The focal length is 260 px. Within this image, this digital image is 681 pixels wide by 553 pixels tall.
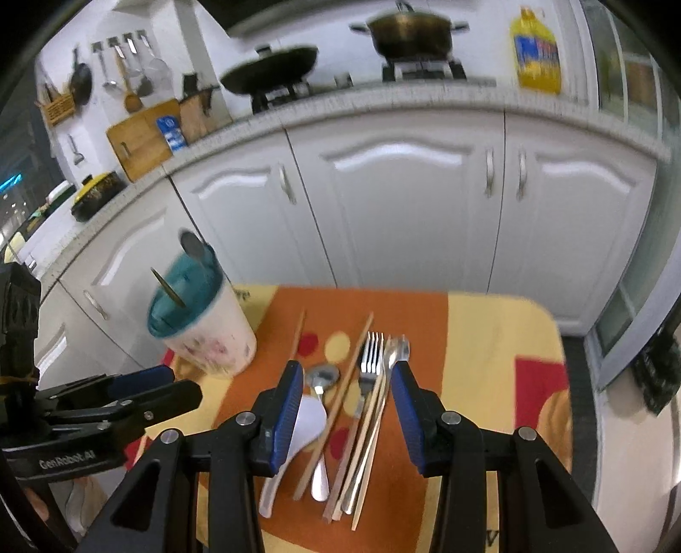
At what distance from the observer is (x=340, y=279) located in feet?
2.583

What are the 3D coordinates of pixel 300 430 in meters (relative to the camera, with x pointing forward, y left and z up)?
(0.245, 0.044, -0.132)

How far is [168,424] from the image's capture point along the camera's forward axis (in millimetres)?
284

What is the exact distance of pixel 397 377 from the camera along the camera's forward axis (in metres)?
0.113

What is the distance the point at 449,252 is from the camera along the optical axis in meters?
0.596

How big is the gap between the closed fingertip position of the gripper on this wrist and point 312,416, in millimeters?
150

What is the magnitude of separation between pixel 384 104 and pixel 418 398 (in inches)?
18.67

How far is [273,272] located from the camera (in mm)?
852

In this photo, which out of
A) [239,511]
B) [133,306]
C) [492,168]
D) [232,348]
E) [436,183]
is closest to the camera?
[239,511]

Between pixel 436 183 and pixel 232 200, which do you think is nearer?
pixel 436 183

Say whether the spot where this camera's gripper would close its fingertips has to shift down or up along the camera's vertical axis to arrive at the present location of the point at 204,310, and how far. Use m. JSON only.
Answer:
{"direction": "up", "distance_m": 0.028}

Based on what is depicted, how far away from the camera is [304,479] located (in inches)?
8.44

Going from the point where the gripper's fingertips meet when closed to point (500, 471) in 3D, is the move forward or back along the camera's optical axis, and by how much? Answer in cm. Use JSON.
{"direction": "back", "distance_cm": 6.7}

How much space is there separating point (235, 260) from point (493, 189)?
0.815 m

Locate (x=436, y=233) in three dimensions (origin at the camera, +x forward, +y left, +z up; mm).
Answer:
(569, -217, 159)

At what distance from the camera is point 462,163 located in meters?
0.423

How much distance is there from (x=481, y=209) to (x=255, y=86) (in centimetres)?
71.8

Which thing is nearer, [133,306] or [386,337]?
[386,337]

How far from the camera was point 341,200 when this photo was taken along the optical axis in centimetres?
57.9

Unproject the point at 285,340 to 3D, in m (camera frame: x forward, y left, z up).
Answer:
(0.346, 0.078, -0.052)

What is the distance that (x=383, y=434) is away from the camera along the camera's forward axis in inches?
9.21

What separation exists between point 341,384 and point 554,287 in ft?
2.152

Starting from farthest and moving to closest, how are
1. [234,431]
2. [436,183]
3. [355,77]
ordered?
[355,77] → [436,183] → [234,431]

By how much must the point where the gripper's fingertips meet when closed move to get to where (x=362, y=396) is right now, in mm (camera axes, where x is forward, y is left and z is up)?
(137, -20, -63)

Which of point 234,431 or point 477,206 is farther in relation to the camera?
point 477,206

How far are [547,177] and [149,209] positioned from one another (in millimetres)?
1014

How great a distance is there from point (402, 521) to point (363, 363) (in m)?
0.179
